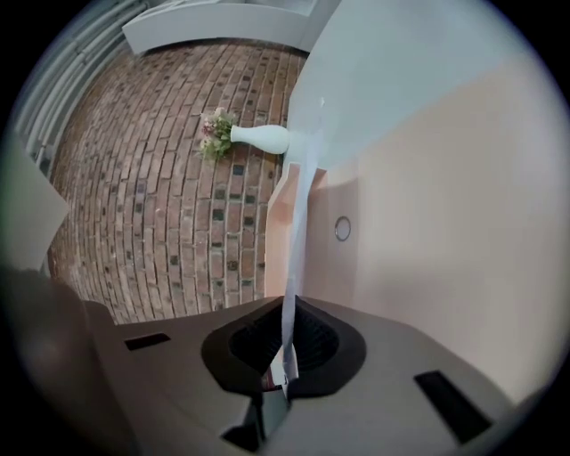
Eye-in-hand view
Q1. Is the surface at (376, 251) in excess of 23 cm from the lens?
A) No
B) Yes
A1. A)

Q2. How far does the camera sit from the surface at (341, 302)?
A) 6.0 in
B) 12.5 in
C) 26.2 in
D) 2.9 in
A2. A)

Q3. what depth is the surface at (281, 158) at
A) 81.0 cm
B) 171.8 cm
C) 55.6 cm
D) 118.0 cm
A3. C)

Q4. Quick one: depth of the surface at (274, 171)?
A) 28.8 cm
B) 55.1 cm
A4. B)

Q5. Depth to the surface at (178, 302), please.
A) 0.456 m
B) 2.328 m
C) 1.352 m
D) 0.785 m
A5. A)

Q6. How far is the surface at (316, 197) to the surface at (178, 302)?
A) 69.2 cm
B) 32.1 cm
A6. A)

